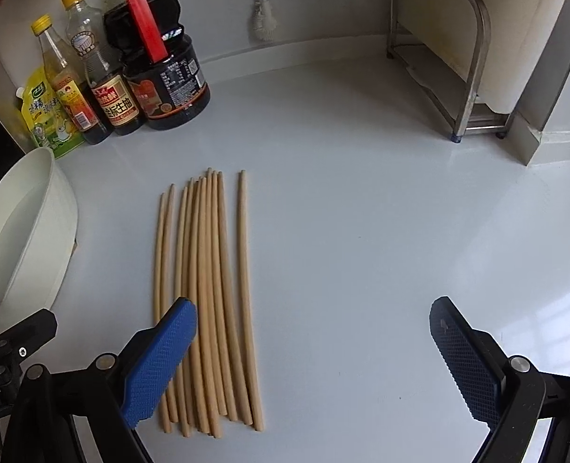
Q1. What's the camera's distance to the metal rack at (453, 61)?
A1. Close to 0.227 m.

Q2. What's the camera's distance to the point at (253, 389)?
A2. Close to 0.185 m.

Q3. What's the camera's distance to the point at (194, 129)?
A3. Close to 0.351 m.

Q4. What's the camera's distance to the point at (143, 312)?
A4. Close to 0.231 m.

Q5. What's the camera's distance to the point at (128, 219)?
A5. Close to 0.292 m.

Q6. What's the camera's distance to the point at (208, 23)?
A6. Close to 0.331 m.

